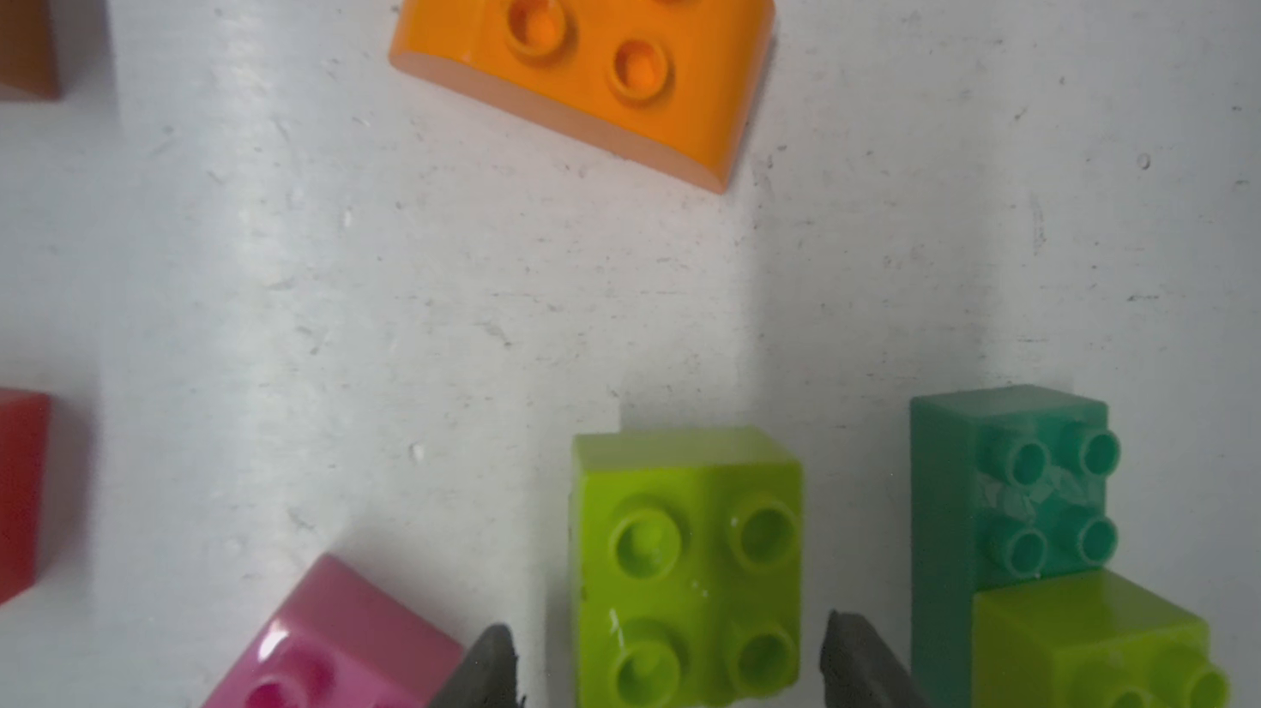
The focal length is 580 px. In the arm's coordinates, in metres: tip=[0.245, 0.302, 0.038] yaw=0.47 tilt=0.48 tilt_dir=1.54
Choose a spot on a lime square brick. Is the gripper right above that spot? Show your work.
Lime square brick: pixel (690, 562)
Spot straight below the gripper: (648, 643)
Offset right in the image ≈ 0.005 m
Offset up in the image ≈ 0.016 m
Image right, in the arm's axes = (cos(yaw), sin(yaw)) = (cos(0.47), sin(0.47)) = (0.892, 0.453)
Image up, in the arm's axes = (-sin(yaw), cos(yaw)) = (-0.453, 0.892)
Move = offset right · image right + offset up · image up = 0.005 · (0.892, 0.453) + 0.016 · (-0.453, 0.892) = (-0.003, 0.017) m
Goal = tip + move = (0.245, 0.302) + (-0.003, 0.017) = (0.242, 0.319) m
Length of the move = √((-0.003)² + 0.017²) = 0.017 m
Lined up (within 0.02 m)? 0.017 < 0.02, so yes
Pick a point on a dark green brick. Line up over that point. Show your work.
Dark green brick: pixel (1020, 485)
Spot straight below the gripper: (648, 643)
Offset right in the image ≈ 0.073 m
Offset up in the image ≈ 0.019 m
Image right, in the arm's axes = (cos(yaw), sin(yaw)) = (cos(0.47), sin(0.47)) = (0.892, 0.453)
Image up, in the arm's axes = (-sin(yaw), cos(yaw)) = (-0.453, 0.892)
Move = offset right · image right + offset up · image up = 0.073 · (0.892, 0.453) + 0.019 · (-0.453, 0.892) = (0.057, 0.050) m
Goal = tip + move = (0.245, 0.302) + (0.057, 0.050) = (0.302, 0.352) m
Length of the move = √(0.057² + 0.050²) = 0.076 m
Lined up before the move (within 0.02 m)? 0.076 ≥ 0.02, so no
